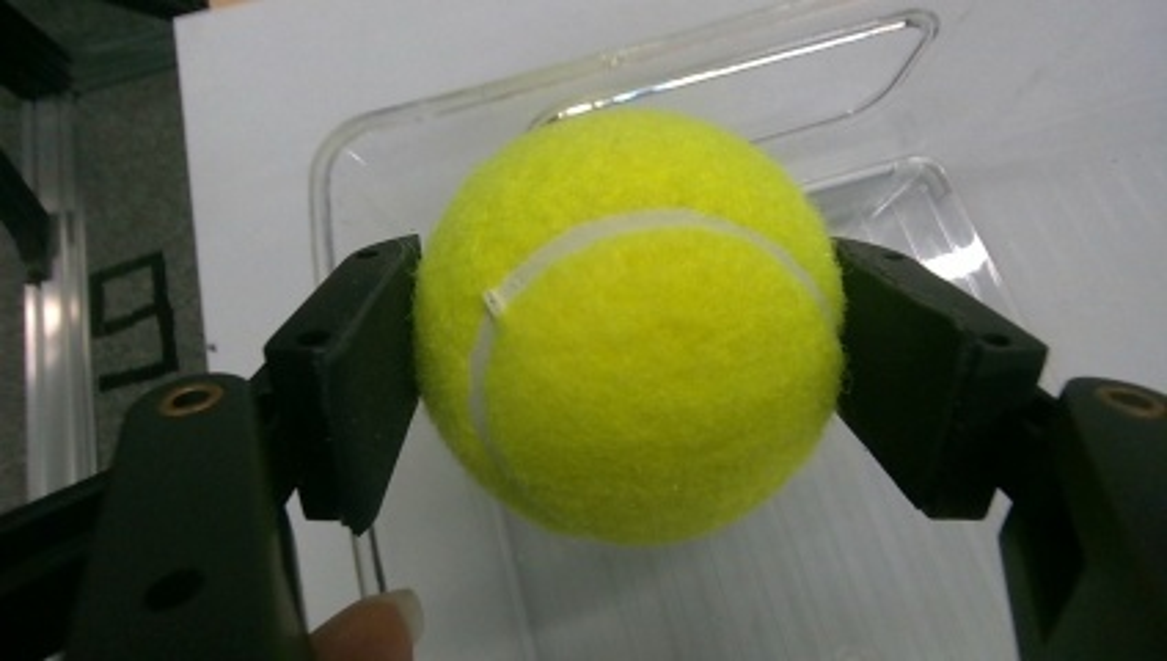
Measured across, the yellow-green tennis ball near (x=628, y=290) comes to 6.6 cm.
From where the picture was taken, the yellow-green tennis ball near (x=628, y=290) is about 7.8 cm away.
